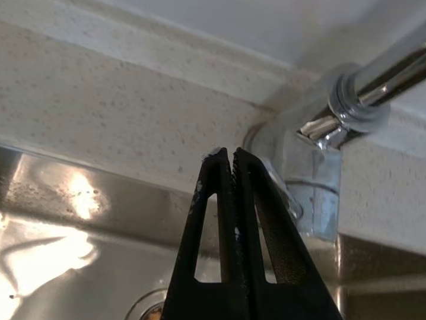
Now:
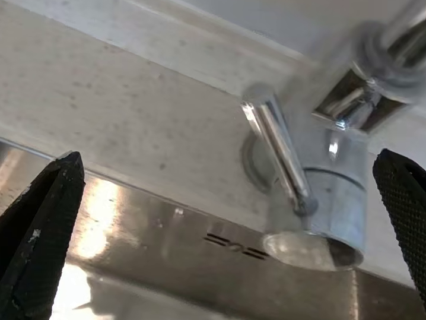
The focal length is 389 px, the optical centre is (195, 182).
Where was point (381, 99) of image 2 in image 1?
[350, 129]
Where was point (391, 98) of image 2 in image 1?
[357, 129]
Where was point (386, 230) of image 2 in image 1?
[360, 200]
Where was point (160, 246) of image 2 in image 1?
[175, 219]
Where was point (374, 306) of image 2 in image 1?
[351, 254]
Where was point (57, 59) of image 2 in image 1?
[83, 82]
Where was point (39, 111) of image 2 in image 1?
[75, 132]
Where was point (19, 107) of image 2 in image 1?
[59, 130]
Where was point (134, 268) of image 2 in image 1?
[151, 232]
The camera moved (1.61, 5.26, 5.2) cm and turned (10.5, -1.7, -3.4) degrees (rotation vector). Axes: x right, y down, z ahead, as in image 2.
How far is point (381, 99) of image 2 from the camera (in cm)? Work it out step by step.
Match in image 1: (350, 129)
Lens distortion: small
Without the rotation = (350, 129) rotated by (-10.5, 1.7, 3.4) degrees = (363, 210)
Disparity in y = 210 - 99 = 111 px
Pixels from centre = 210 - 182 = 28 px
Depth = (focal length * move down - pixels from centre * move ahead) / disparity = (389 * 5.26 - 28 * 5.2) / 111 = (2046.14 - 145.6) / 111 = 1900.54 / 111 = 17.1 cm
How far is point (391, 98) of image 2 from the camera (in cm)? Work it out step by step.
Match in image 1: (357, 129)
Lens distortion: small
Without the rotation = (357, 129) rotated by (-10.5, 1.7, 3.4) degrees = (371, 210)
Disparity in y = 210 - 98 = 112 px
Pixels from centre = 210 - 182 = 28 px
Depth = (focal length * move down - pixels from centre * move ahead) / disparity = (389 * 5.26 - 28 * 5.2) / 112 = (2046.14 - 145.6) / 112 = 1900.54 / 112 = 17.0 cm
